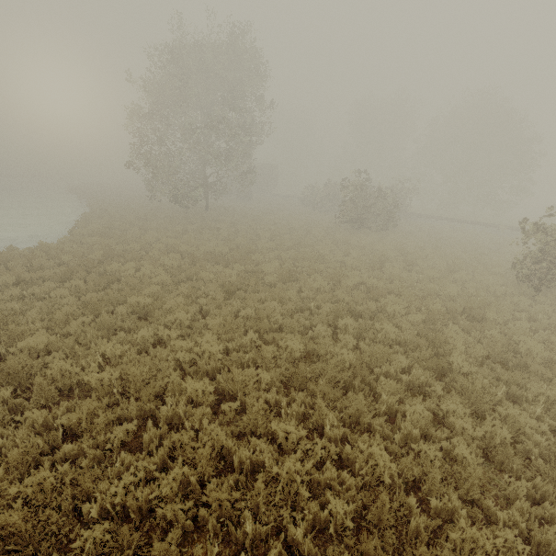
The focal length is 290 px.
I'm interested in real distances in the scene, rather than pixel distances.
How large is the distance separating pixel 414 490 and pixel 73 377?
21.4 feet

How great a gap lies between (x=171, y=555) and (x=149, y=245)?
15.2m

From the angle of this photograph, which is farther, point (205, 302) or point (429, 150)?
point (429, 150)

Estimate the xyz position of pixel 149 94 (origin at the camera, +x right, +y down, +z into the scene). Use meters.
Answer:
(-8.75, -12.50, 20.33)

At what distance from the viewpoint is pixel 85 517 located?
148 inches

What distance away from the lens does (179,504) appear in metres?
3.66

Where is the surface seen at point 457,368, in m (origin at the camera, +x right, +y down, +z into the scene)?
(4.10, 2.06, 6.62)

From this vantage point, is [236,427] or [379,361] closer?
[236,427]

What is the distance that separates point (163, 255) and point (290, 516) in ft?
39.5

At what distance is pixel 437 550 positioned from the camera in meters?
3.60

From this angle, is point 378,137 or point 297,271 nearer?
point 297,271

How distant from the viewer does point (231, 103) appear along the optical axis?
20.4 metres

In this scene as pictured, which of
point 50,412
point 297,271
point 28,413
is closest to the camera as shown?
point 28,413

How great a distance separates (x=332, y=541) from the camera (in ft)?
12.2

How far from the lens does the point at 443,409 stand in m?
5.46

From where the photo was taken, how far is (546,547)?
3602 mm

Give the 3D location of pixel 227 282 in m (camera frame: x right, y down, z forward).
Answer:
(-1.93, 0.18, 11.35)

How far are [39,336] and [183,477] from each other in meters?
5.03

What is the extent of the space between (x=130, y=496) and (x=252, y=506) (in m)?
1.62

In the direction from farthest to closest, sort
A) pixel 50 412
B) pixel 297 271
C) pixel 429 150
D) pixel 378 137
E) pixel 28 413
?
pixel 378 137, pixel 429 150, pixel 297 271, pixel 50 412, pixel 28 413

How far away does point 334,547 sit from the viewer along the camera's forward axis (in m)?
3.51
